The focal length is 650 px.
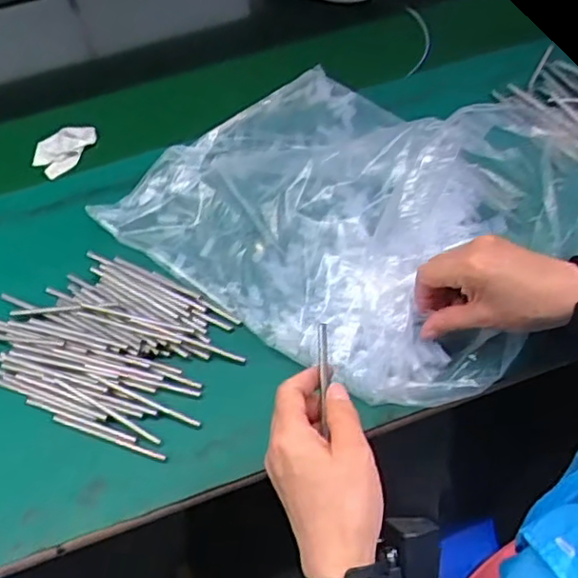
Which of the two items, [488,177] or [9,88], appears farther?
[9,88]

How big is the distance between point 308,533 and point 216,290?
28.7 cm

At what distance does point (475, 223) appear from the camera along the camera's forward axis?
2.086 ft

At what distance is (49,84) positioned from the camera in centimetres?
158.0

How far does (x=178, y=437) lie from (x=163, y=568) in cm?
66.9

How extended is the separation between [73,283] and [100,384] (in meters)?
0.120

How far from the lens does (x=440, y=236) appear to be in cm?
59.3

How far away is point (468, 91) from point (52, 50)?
1023 mm

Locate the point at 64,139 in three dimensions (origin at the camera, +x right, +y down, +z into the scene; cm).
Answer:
(-26.1, -17.4, 75.8)

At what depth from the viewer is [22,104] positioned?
162.2 centimetres

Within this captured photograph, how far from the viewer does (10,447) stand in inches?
21.56

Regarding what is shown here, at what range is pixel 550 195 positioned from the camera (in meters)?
0.592

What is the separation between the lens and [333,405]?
0.421m

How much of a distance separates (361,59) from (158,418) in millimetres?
623

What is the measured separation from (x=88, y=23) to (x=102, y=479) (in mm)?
1050

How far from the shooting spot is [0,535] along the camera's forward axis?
1.659 feet

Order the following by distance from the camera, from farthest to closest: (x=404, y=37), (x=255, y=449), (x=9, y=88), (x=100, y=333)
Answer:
1. (x=9, y=88)
2. (x=404, y=37)
3. (x=100, y=333)
4. (x=255, y=449)

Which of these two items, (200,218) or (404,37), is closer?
(200,218)

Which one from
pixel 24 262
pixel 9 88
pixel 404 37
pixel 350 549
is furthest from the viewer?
pixel 9 88

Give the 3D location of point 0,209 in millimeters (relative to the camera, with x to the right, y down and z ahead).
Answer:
(-312, -86, 707)

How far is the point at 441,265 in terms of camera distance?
496 millimetres

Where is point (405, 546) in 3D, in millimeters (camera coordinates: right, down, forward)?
(70, 156, 390)
